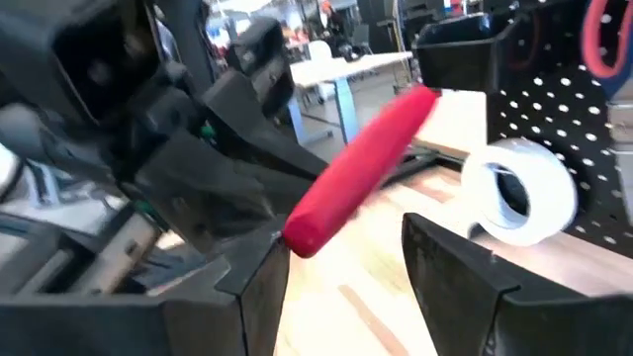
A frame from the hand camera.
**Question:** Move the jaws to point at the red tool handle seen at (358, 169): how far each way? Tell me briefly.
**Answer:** 0.0 inches right and 1.1 inches up in the tool frame.

